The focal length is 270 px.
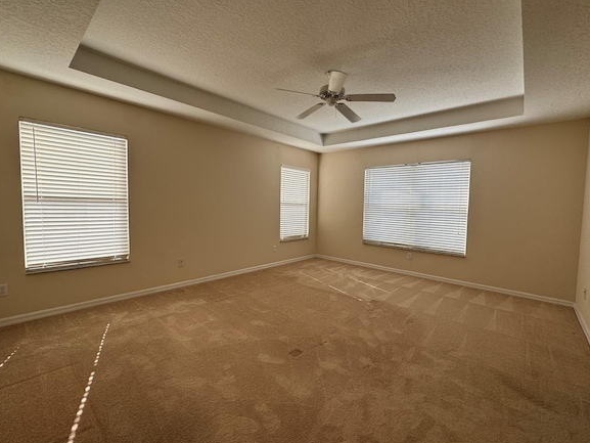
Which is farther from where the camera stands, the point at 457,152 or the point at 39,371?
the point at 457,152

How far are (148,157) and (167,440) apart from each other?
3324 millimetres

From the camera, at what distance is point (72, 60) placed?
8.54ft

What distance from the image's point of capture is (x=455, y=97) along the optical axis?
3516mm

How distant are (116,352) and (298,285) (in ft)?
8.22

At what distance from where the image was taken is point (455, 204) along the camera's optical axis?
4.49 meters

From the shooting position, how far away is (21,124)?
114 inches

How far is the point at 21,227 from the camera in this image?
9.64 feet

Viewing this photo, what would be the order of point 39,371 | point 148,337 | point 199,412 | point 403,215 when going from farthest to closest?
point 403,215 > point 148,337 > point 39,371 > point 199,412

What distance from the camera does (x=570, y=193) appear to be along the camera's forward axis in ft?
11.5

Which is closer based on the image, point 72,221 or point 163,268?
point 72,221

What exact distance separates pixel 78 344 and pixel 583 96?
5.54 meters

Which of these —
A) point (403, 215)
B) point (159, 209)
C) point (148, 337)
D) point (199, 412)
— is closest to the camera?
point (199, 412)

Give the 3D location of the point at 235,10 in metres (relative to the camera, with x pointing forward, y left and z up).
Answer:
(2.03, 0.44, 1.56)

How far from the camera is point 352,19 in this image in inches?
81.7

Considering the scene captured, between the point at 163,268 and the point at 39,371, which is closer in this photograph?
the point at 39,371

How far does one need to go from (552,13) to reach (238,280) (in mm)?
4512

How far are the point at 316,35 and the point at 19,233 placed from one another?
139 inches

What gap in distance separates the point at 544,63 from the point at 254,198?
4184mm

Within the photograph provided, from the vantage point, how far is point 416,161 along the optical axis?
491 cm

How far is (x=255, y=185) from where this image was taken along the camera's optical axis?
16.8ft

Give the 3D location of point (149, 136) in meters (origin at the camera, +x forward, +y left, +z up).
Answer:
(3.78, 1.97, 1.16)

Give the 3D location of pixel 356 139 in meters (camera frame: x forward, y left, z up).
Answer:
(5.12, -1.17, 1.55)
